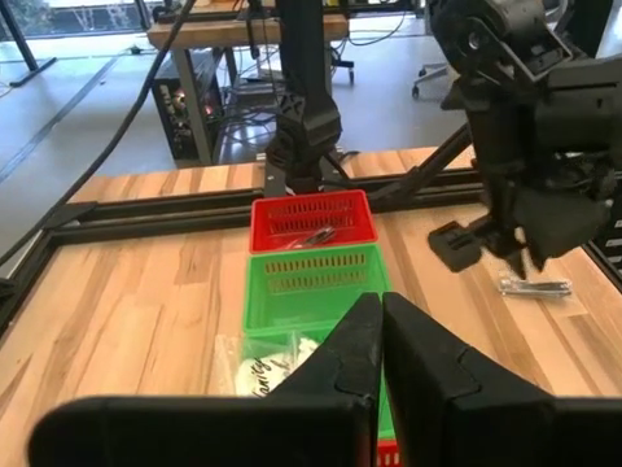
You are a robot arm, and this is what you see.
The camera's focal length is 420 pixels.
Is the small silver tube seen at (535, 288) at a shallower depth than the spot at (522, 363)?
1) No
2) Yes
1
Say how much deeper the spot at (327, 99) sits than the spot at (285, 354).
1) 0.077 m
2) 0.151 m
2
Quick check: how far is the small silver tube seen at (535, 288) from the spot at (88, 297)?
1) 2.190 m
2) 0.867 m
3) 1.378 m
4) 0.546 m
4
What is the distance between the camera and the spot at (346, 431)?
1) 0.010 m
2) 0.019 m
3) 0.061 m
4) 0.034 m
4
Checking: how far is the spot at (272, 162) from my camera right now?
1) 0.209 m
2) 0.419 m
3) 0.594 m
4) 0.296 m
3
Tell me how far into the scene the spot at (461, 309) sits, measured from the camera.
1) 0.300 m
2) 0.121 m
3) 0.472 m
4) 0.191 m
3
